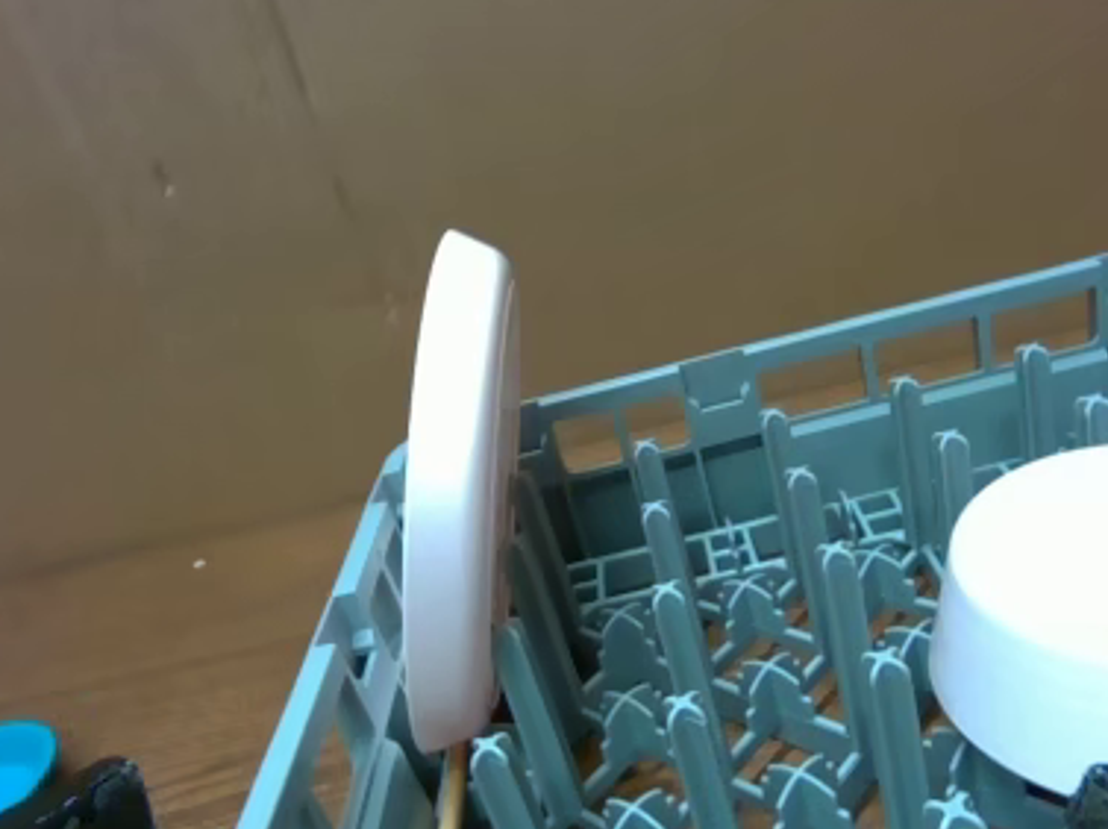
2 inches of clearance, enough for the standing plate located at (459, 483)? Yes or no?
yes

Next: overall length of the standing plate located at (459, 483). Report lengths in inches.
6.4 inches

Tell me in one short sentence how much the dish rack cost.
I can't tell the rack's price from a photo.

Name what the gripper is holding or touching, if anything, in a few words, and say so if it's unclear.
Unclear; possibly a white rounded object

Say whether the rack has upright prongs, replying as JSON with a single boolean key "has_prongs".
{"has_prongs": true}

